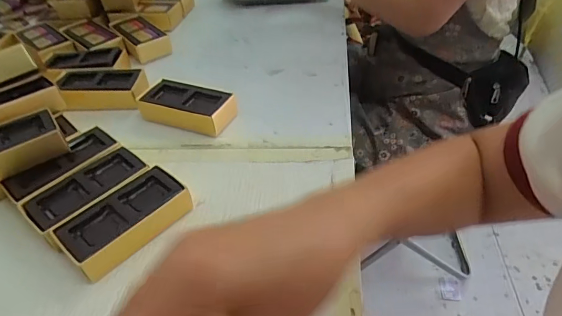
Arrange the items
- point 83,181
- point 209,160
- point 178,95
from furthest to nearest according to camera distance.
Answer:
point 178,95
point 209,160
point 83,181

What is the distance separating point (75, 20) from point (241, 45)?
30.0 cm

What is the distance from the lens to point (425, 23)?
2.190 ft

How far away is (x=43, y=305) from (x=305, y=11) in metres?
0.614

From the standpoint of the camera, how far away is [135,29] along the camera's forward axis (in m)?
0.702

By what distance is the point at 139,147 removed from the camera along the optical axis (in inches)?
20.31

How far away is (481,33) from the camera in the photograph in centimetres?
72.6

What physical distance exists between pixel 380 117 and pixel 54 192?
2.031ft

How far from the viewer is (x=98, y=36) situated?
0.682m

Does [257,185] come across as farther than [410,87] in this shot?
No

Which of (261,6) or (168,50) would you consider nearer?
(168,50)

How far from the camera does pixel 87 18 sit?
2.440ft

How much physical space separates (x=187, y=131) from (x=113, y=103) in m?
0.122

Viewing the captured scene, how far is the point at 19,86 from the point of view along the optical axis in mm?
521

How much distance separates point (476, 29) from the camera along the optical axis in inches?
29.07

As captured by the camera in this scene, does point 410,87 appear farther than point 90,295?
Yes

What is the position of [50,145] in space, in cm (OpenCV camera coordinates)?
(-24.2, -1.2, 45.2)

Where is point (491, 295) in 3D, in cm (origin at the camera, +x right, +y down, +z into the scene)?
(56.5, 37.0, 107.2)

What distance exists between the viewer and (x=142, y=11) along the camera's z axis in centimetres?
75.2

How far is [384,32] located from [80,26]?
1.960ft

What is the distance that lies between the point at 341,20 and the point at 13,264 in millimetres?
601

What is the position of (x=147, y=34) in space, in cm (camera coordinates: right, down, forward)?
(-21.3, -19.7, 68.4)

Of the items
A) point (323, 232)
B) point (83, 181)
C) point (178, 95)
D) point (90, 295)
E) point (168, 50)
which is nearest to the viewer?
point (323, 232)
